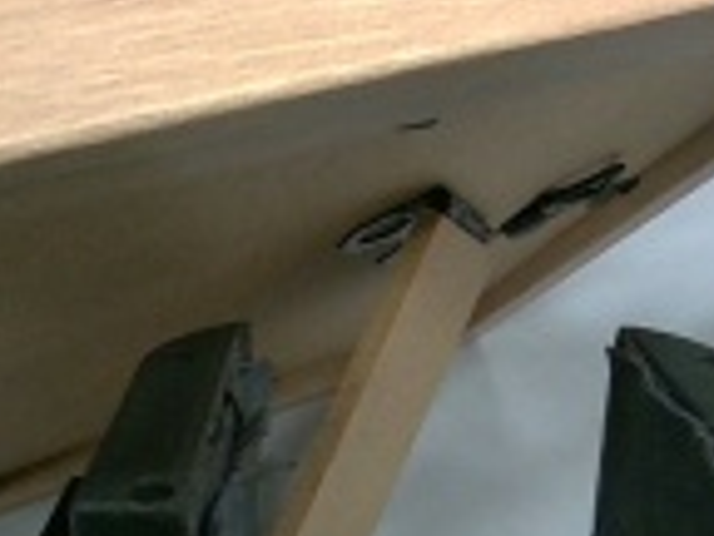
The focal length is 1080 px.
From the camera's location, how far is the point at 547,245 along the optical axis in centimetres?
17.8

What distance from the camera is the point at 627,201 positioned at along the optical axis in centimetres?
16.3

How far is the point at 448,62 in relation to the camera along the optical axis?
0.236ft

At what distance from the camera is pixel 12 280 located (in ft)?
0.29

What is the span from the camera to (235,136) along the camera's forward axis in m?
0.07

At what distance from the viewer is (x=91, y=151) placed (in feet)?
0.20

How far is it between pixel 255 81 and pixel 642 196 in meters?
0.11

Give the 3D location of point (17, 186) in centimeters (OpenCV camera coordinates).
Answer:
(-1.9, -0.5, 6.2)

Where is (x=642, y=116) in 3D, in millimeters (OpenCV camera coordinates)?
(32, -17, 125)

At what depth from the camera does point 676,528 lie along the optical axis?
0.241 feet

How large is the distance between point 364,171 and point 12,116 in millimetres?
48

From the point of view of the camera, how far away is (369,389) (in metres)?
0.12

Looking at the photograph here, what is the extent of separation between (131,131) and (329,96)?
0.045 feet

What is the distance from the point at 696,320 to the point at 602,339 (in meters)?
0.02

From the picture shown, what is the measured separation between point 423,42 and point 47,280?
38 mm

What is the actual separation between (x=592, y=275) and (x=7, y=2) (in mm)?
179

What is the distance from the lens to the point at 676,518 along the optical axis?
0.241 ft

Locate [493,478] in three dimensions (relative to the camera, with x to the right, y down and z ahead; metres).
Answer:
(0.023, 0.037, 0.184)
